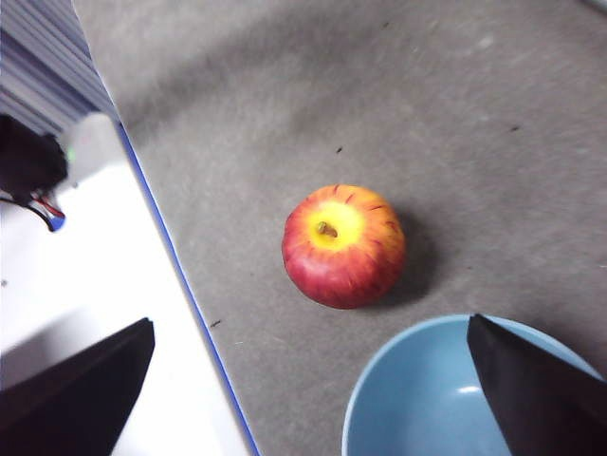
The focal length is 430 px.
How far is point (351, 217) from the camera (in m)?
0.237
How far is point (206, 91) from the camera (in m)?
0.404
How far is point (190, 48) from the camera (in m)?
0.436
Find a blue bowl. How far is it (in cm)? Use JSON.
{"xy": [417, 399], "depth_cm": 23.4}
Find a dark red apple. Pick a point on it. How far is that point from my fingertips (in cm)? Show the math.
Where the fingertips would meet: pixel (314, 329), depth: about 12.3 cm
Dark red apple: pixel (343, 245), depth: about 23.3 cm
Forward = object depth - fingertip depth = 23.3 - 12.3 = 11.0 cm
Right of the fingertips: about 1.7 cm
Down from the fingertips: about -1.9 cm
Total distance = sqrt(forward^2 + right^2 + down^2) = sqrt(11.0^2 + 1.7^2 + (-1.9)^2) = 11.3 cm
